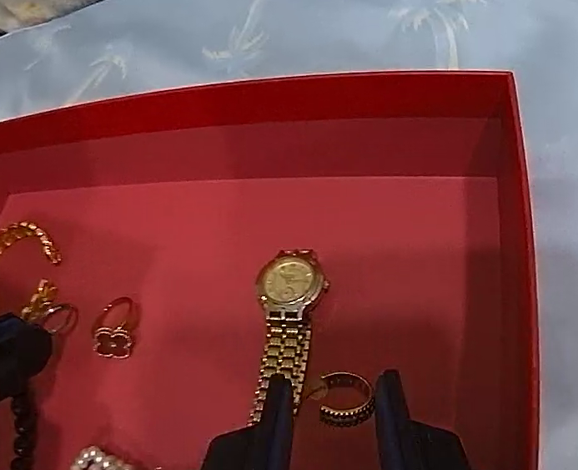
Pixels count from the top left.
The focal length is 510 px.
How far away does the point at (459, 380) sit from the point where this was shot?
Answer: Around 139 mm.
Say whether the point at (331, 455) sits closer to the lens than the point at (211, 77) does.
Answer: Yes.
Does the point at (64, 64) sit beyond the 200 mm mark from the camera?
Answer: Yes.
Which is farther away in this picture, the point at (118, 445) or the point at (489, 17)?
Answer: The point at (489, 17).
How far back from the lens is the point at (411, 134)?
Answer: Around 162 mm.
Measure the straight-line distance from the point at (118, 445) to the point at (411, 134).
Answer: Around 141 mm.
